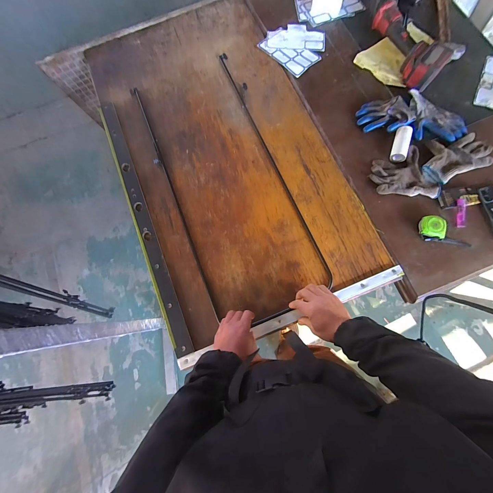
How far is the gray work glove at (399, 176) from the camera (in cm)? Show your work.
Endpoints: (376, 187), (439, 187)
Actual span ≈ 18.4 cm
Apparent span = 439 - 376 = 63 px
Focal length ≈ 230 px
Depth = focal length · actual span / apparent span = 230 · 18.4 / 63 = 67.2 cm
